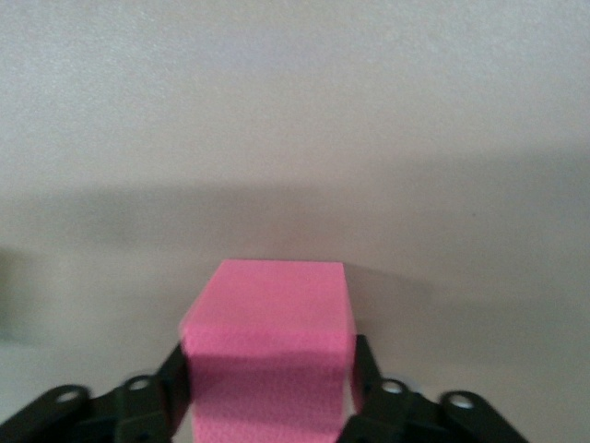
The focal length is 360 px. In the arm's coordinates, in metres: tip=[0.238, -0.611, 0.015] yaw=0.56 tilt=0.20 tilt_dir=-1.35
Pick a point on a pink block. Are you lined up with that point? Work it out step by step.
Pink block: pixel (267, 332)
Where the gripper would land: (275, 360)
Offset right in the picture: about 0.003 m
Offset up in the picture: about 0.035 m
Picture right, in the arm's axes = (cos(yaw), sin(yaw)) = (cos(0.56), sin(0.56)) = (0.847, 0.531)
Picture up, in the arm's axes = (-sin(yaw), cos(yaw)) = (-0.531, 0.847)
Move = offset right * picture right + offset up * picture up = 0.003 * (0.847, 0.531) + 0.035 * (-0.531, 0.847) = (-0.016, 0.031) m
New position = tip + move = (0.238, -0.611) + (-0.016, 0.031) = (0.222, -0.580) m
Distance to move = sqrt((-0.016)^2 + 0.031^2) = 0.035 m
Lined up (within 0.02 m)? 0.035 >= 0.02, so no
